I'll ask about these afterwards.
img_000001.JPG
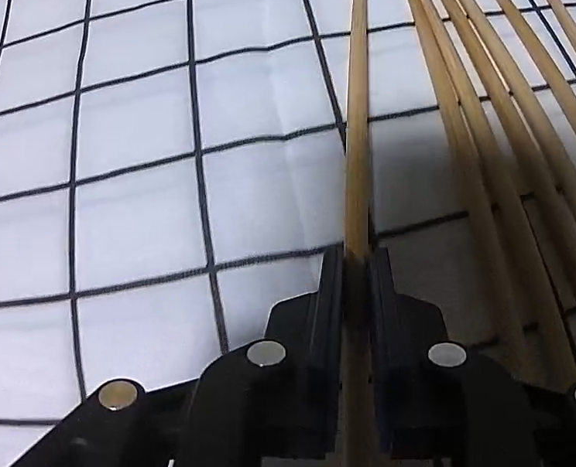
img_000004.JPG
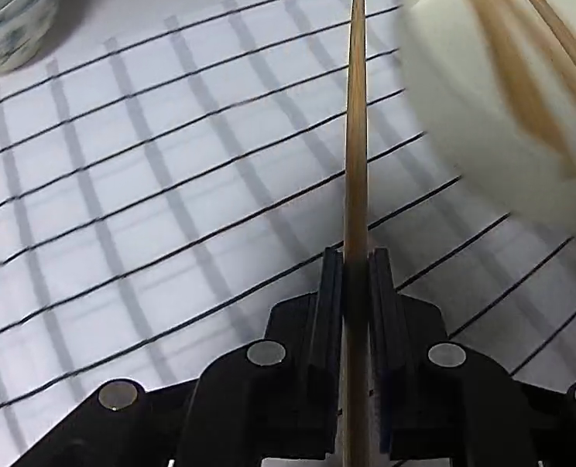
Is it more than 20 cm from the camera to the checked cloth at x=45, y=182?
yes

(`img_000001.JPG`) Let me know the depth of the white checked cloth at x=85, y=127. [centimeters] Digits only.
15.8

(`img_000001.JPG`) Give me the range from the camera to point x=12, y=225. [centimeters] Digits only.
14.8

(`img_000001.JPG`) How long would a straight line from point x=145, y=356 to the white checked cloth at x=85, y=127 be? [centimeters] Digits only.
8.4

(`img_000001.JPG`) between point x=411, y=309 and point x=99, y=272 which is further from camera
point x=99, y=272

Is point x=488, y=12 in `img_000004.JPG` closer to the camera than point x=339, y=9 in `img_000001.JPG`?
no

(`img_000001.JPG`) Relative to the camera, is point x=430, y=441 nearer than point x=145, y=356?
yes

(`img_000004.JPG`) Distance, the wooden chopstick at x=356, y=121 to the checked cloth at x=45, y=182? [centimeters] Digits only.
21.5

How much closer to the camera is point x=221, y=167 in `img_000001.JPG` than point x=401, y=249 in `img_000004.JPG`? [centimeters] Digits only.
12.1

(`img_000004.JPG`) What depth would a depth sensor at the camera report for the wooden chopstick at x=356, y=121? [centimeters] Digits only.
14.8

